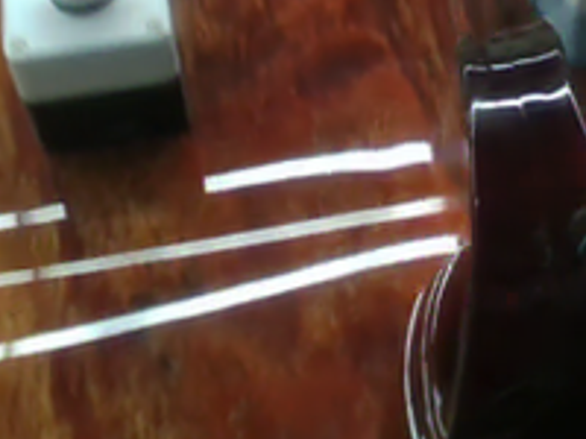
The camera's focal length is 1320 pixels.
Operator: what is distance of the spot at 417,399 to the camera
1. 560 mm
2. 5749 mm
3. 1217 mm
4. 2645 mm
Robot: 1
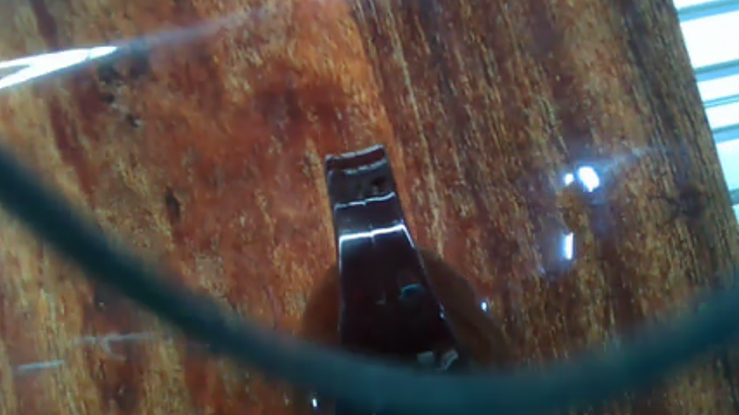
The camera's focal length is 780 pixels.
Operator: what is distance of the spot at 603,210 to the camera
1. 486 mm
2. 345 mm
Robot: 1
